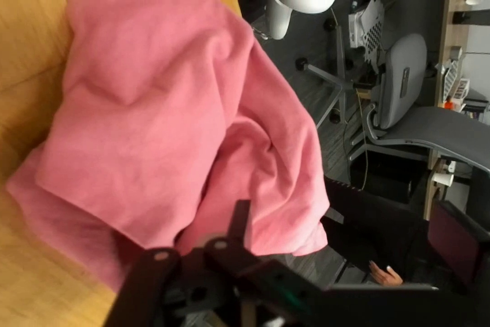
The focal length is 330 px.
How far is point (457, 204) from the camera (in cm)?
300.4
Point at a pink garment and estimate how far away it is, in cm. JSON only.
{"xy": [182, 136], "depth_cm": 18.8}
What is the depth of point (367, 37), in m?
2.358
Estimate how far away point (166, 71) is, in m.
0.191
